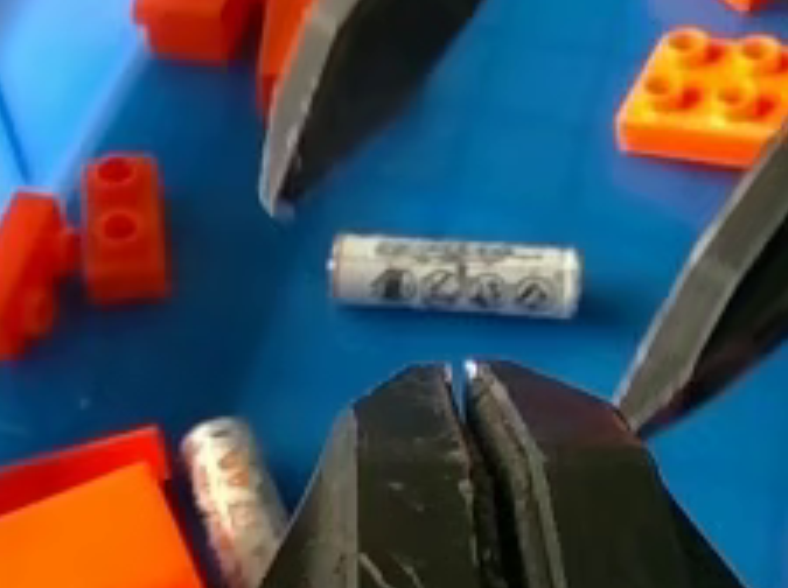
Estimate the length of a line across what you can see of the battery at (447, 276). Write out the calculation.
True span ≈ 4.5 cm
Edge pixels: (326, 268), (582, 285)
Span in pixels = sqrt((582 - 326)^2 + (285 - 268)^2) = 257 px
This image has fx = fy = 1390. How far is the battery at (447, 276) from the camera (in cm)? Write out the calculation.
Depth = focal length * true span / span in pixels = 1390 * 4.5 / 257 = 24.3 cm
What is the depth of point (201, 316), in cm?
25.7
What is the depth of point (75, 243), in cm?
25.8
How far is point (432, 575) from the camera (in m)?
0.068
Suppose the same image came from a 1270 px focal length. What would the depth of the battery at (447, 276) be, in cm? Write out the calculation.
Depth = focal length * true span / span in pixels = 1270 * 4.5 / 257 = 22.2 cm
